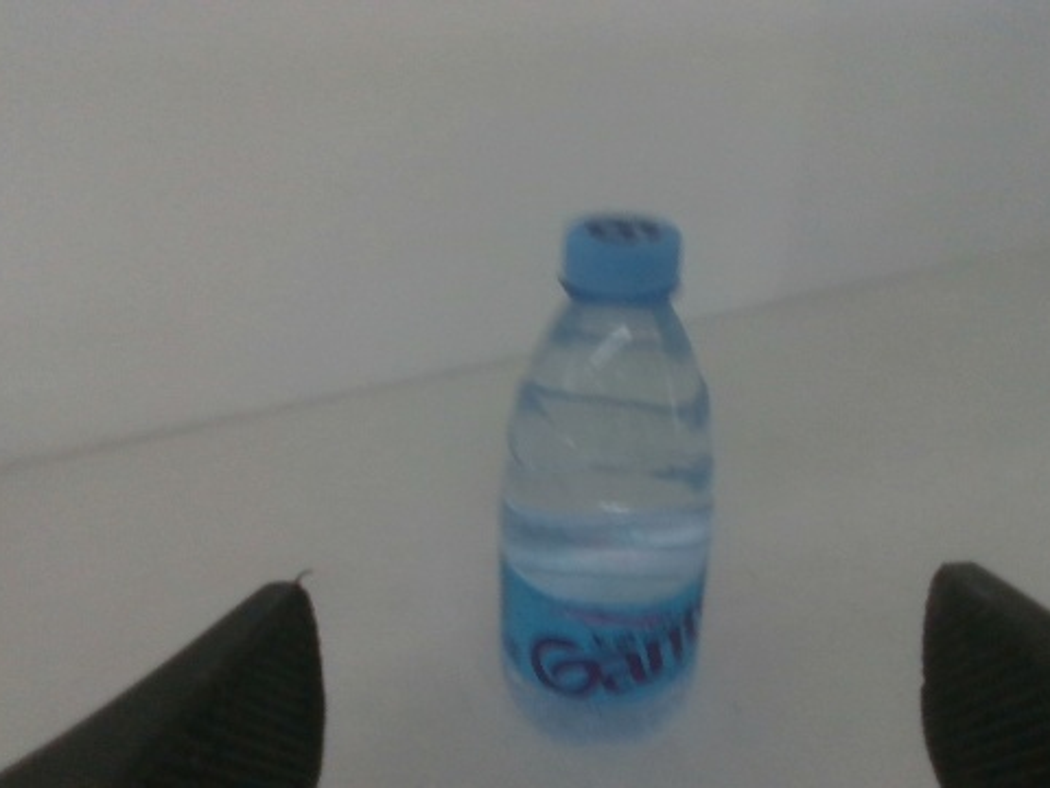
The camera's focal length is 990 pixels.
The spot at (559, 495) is 9.6 centimeters above the work surface.
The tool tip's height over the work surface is 16.3 centimeters.
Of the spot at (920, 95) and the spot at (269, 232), the spot at (920, 95) is higher.
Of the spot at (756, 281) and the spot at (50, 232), the spot at (756, 281) is lower.
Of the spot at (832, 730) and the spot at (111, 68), the spot at (832, 730) is lower.
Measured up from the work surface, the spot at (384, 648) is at 0.0 centimeters.
